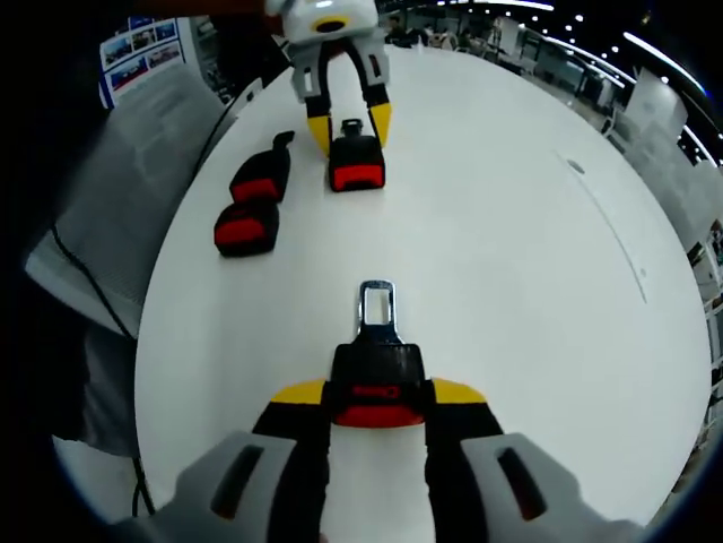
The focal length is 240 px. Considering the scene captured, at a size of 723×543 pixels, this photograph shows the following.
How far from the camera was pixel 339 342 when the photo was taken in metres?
0.146

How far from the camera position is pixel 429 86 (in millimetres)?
403

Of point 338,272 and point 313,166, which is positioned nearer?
point 338,272

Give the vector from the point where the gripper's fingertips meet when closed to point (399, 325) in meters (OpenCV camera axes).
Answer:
(0.016, -0.031, 0.025)

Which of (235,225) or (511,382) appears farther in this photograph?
(235,225)

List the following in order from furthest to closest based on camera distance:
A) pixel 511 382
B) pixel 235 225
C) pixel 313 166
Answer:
pixel 313 166, pixel 235 225, pixel 511 382

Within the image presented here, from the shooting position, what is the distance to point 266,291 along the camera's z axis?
163 millimetres

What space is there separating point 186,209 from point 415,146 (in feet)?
0.930

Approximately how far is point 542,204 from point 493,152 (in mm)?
101

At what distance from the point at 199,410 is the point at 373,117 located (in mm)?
286

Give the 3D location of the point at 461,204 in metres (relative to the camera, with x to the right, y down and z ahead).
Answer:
(0.086, -0.068, 0.204)

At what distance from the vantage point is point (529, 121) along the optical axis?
0.347 metres

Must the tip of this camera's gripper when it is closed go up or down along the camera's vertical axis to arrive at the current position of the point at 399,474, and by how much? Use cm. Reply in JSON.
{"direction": "down", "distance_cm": 5.5}

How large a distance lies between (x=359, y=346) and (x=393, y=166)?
7.42 inches

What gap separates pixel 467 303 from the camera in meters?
0.157

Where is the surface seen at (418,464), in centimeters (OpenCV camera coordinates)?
(2.9, 11.1, 10.7)

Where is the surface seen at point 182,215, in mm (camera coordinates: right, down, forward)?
(-217, -72, 210)

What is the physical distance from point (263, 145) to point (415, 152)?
202mm

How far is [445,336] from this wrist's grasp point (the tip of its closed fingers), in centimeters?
5.5

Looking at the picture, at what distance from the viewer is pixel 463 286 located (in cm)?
16.3

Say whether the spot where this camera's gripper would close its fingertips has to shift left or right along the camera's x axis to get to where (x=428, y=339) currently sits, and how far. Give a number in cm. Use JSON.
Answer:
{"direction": "right", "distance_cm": 3.4}

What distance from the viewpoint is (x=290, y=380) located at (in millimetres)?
133

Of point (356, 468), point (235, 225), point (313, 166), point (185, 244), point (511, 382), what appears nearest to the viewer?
point (356, 468)

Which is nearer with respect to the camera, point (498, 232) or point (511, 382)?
point (511, 382)

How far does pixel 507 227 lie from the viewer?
191 mm

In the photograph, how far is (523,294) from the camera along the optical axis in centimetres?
15.9
